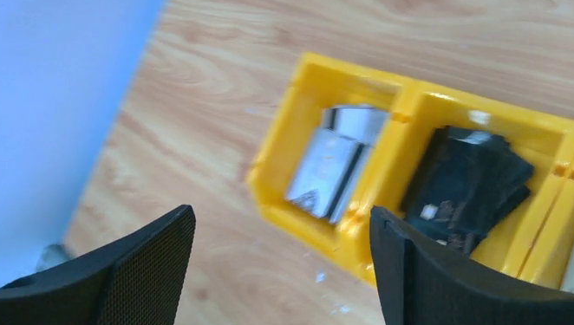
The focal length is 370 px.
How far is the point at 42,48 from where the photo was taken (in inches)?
22.67

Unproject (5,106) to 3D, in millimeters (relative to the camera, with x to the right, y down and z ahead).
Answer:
(-424, -85, 569)

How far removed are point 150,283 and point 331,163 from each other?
0.983 ft

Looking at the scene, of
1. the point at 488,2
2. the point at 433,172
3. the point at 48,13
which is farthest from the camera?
the point at 48,13

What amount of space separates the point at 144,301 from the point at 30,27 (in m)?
0.616

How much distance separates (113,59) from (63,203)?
27.8cm

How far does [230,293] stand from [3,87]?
0.455m

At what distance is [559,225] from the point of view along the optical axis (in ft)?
0.748

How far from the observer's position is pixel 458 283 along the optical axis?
72 millimetres

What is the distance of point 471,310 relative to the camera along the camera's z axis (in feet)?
0.200

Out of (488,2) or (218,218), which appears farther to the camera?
(218,218)

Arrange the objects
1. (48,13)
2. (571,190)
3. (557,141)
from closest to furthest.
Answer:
(571,190) → (557,141) → (48,13)

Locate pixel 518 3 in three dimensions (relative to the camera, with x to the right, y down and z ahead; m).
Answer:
(0.216, -0.149, 0.340)

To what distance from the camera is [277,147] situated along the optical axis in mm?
379

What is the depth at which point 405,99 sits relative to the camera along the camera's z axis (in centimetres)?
30.0

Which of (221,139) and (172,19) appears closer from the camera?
(221,139)

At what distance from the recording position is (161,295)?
0.111m

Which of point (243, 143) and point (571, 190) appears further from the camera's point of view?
point (243, 143)

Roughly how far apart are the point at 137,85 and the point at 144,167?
0.507ft

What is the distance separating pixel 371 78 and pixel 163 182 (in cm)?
36.6

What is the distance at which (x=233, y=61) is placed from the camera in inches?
20.90

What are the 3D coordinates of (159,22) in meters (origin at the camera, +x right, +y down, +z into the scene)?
(-0.218, -0.241, 0.646)

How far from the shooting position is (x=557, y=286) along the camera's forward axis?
0.913 ft
